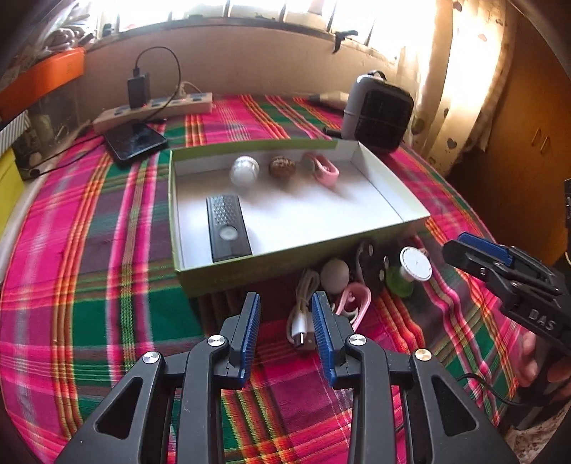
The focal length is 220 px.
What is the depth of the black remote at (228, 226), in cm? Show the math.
True size: about 2.6 cm
Edges: (209, 230), (244, 223)
Apparent size = sqrt((244 - 209)^2 + (230 - 223)^2) = 36 px
Distance from the camera = focal length * true size / apparent size = 220 * 2.6 / 36 = 15.9 cm
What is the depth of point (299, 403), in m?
0.109
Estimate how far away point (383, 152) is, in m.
0.345
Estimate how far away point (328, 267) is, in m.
0.156
